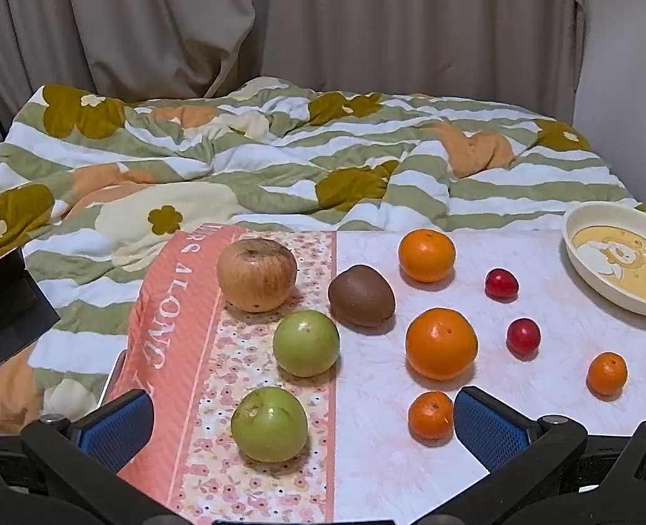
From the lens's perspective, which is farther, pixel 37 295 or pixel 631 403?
pixel 37 295

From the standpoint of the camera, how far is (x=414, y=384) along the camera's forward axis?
370 millimetres

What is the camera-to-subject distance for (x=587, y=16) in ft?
3.966

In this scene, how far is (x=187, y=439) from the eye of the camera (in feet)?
1.084

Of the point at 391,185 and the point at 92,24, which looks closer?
the point at 391,185

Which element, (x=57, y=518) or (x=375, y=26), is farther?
(x=375, y=26)

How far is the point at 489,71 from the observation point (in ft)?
4.986

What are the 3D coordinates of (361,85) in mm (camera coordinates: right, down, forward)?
(137, -619, 1558)

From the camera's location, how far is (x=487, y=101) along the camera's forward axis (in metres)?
1.584

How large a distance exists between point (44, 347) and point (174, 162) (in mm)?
543

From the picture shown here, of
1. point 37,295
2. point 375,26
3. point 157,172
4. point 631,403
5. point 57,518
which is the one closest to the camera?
point 57,518

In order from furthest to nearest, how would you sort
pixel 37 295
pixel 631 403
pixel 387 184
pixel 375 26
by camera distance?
1. pixel 375 26
2. pixel 387 184
3. pixel 37 295
4. pixel 631 403

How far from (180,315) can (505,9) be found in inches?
60.06

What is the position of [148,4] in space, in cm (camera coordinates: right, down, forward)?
(-53.2, -81.0, 122.7)

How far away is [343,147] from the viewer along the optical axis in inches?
43.33

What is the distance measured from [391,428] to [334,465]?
54mm

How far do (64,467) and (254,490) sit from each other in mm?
256

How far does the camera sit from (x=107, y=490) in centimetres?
6.7

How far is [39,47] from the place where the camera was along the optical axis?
1.276 metres

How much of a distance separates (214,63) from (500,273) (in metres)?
1.266

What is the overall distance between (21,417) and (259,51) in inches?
51.03

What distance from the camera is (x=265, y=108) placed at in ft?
4.282

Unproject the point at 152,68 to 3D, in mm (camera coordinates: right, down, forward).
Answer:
(-542, -632, 1353)
